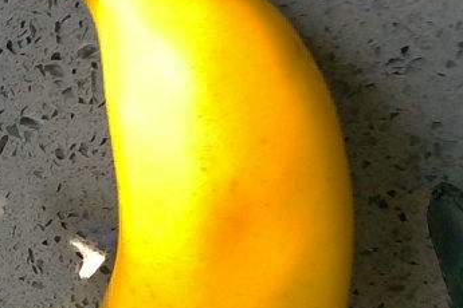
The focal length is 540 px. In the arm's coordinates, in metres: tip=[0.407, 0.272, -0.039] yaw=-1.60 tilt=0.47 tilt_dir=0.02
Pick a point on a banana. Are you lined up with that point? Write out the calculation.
Banana: pixel (227, 295)
Spot straight below the gripper: (206, 196)
Error right in the picture: about 0.002 m
Error up in the picture: about -0.009 m
Picture right, in the arm's axes = (cos(yaw), sin(yaw)) = (cos(-1.60), sin(-1.60)) = (-0.029, -1.000)
Picture up, in the arm's axes = (-sin(yaw), cos(yaw)) = (1.000, -0.029)
Move = error right * picture right + error up * picture up = 0.002 * (-0.029, -1.000) + (-0.009) * (1.000, -0.029) = (-0.009, -0.002) m
Target = tip + move = (0.407, 0.272) + (-0.009, -0.002) = (0.398, 0.270) m
Distance to move = sqrt((-0.009)^2 + (-0.002)^2) = 0.009 m
Lined up (within 0.02 m)? 0.009 < 0.02, so yes
